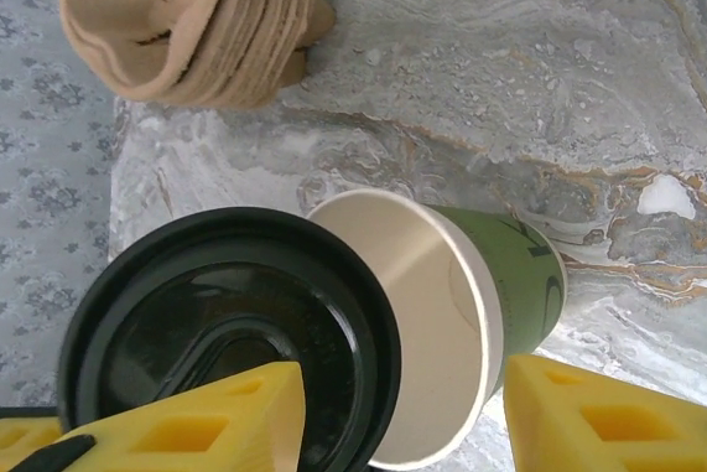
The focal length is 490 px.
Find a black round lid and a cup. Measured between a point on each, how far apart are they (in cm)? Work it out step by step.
Black round lid: at (232, 290), depth ~ 12.3 cm
Cup: at (472, 280), depth ~ 13.2 cm
Gap across the image ~ 6.3 cm
Depth gap = 13.2 - 12.3 = 0.9 cm
Straight-line distance = sqrt(gap across the image**2 + depth gap**2) = sqrt(6.3**2 + 0.9**2) = 6.4 cm
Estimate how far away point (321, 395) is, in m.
0.121
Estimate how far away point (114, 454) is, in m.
0.061
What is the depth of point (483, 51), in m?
0.251
